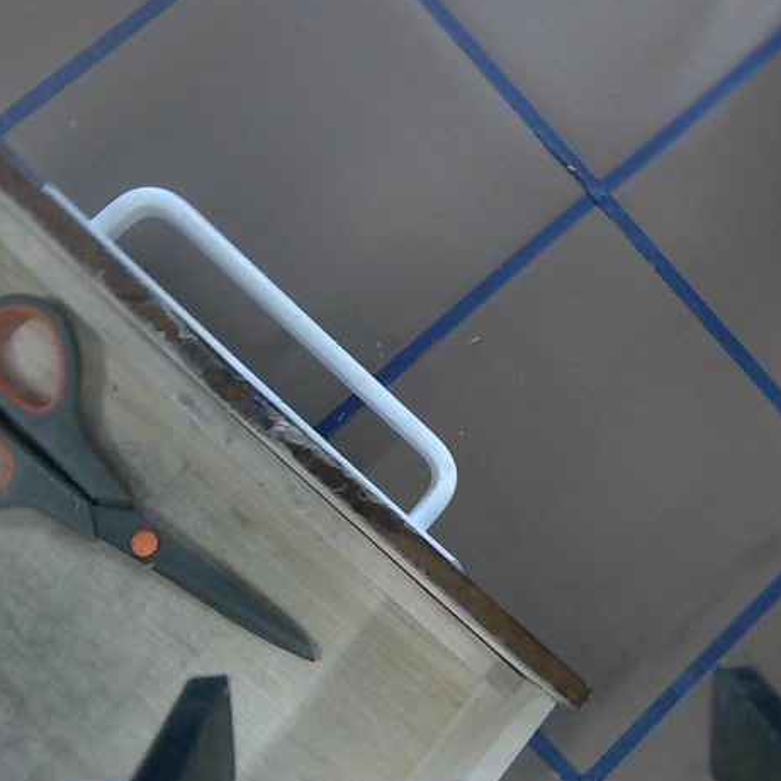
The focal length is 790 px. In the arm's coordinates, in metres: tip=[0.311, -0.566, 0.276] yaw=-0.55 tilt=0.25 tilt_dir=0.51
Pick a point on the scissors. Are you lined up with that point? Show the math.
Scissors: pixel (24, 416)
Going straight down, the gripper lands at: (396, 592)
Offset right in the picture: about -0.139 m
Offset up in the picture: about 0.071 m
Picture right, in the arm's axes = (cos(yaw), sin(yaw)) = (cos(-0.55), sin(-0.55)) = (0.853, -0.523)
Picture up, in the arm's axes = (-sin(yaw), cos(yaw)) = (0.523, 0.853)
Move = offset right * picture right + offset up * picture up = -0.139 * (0.853, -0.523) + 0.071 * (0.523, 0.853) = (-0.081, 0.133) m
New position = tip + move = (0.311, -0.566) + (-0.081, 0.133) = (0.230, -0.433) m
Distance to move = sqrt((-0.081)^2 + 0.133^2) = 0.156 m
Lined up (within 0.02 m)? 0.156 >= 0.02, so no
